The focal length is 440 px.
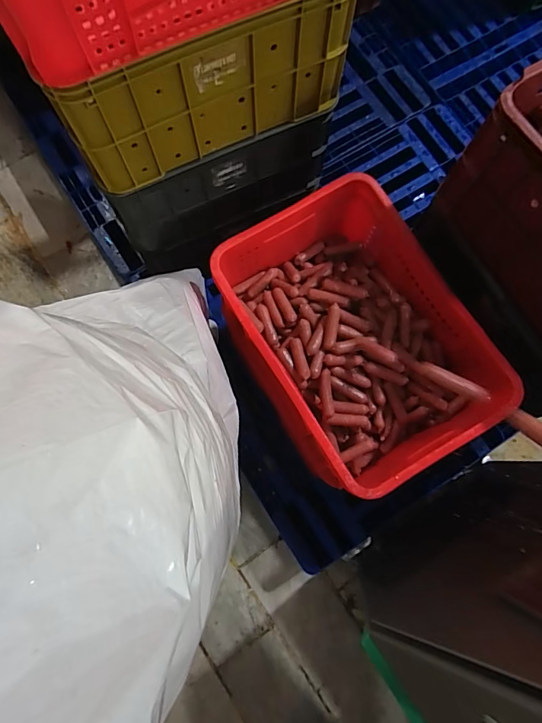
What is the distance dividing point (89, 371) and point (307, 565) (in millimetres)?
1036

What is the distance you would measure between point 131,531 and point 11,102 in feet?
5.840

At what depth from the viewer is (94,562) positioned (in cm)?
21.8

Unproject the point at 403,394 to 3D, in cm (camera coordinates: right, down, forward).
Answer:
(26.7, 6.6, 87.8)

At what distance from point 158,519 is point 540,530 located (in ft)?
2.267

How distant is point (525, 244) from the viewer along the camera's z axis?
0.711 metres

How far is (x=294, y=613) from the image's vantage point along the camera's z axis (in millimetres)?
1273

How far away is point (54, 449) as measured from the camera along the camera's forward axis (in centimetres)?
21.8

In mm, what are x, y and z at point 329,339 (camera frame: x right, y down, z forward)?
(112, -41, 829)

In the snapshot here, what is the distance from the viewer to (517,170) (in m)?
0.659

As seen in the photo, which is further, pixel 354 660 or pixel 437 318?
pixel 354 660

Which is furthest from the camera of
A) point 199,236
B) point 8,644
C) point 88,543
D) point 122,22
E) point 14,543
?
point 199,236

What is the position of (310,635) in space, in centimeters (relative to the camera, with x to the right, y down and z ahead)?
(11.4, 78.3, 125.2)

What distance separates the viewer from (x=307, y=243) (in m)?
0.934

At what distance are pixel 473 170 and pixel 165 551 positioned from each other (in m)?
0.751

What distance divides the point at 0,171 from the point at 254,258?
120.8cm

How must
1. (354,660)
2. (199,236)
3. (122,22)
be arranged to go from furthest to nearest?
(354,660) > (199,236) > (122,22)

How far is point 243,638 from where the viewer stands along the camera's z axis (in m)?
1.250

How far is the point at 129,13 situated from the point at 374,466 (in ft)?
2.666

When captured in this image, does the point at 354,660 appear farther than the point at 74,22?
Yes

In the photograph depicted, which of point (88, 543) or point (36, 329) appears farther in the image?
point (36, 329)

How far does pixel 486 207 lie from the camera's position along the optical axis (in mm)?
743

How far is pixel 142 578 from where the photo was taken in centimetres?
23.1
